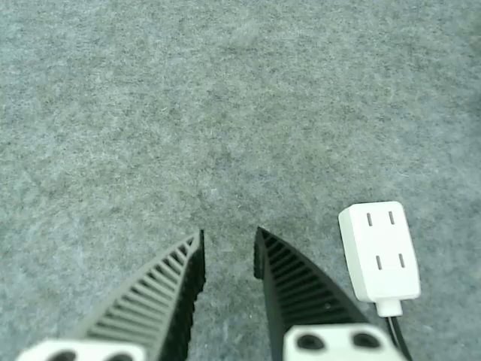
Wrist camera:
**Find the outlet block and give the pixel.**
(379, 253)

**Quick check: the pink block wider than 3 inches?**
I can't spot any pink block.

